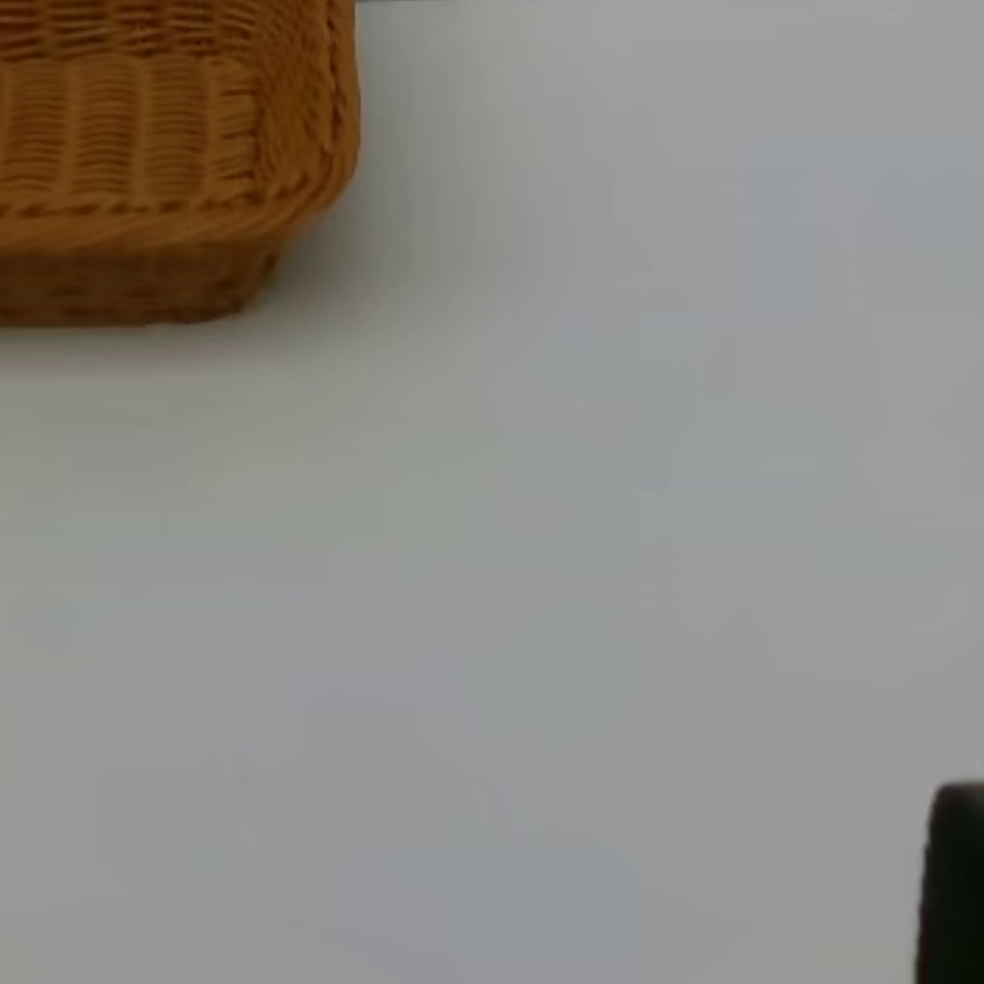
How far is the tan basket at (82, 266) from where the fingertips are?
about 40.8 centimeters
